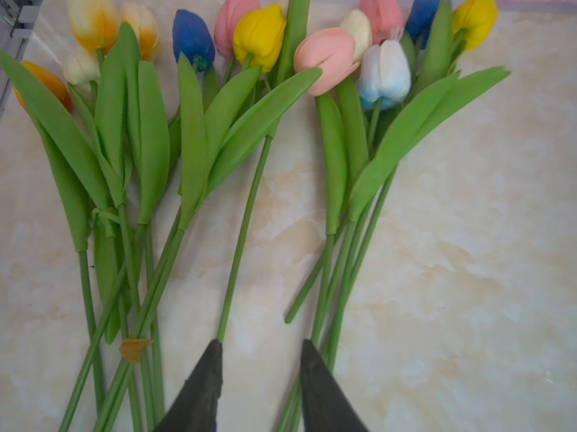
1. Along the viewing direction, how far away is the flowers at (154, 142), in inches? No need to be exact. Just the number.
6
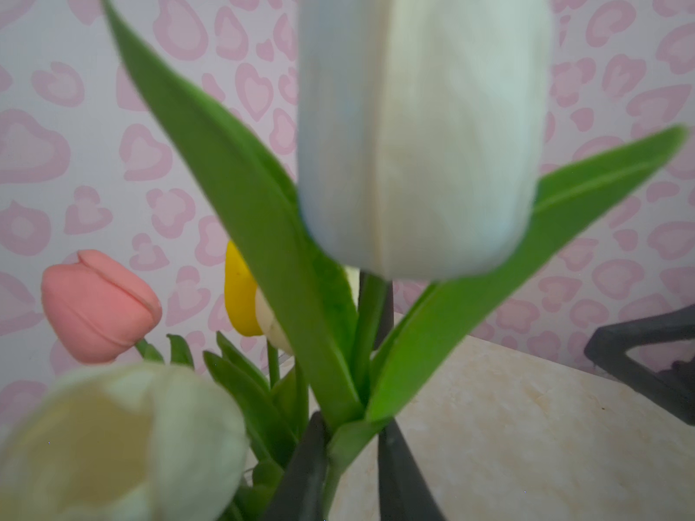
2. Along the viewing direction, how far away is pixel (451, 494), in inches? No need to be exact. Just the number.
14
